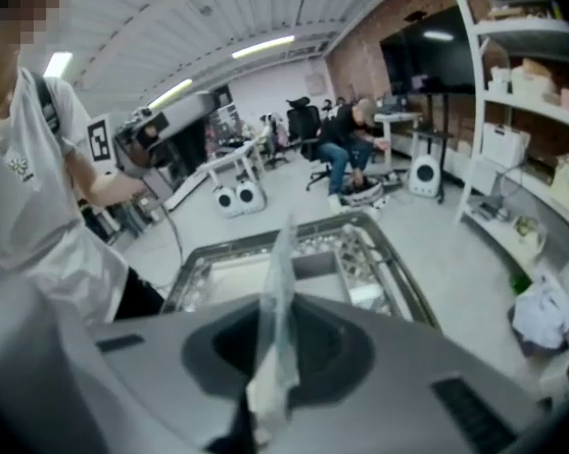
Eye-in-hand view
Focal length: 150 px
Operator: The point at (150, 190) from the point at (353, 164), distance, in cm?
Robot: 191
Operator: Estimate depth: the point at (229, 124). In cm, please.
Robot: 431
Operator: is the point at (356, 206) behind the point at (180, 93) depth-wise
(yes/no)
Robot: no
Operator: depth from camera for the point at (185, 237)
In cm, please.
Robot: 215
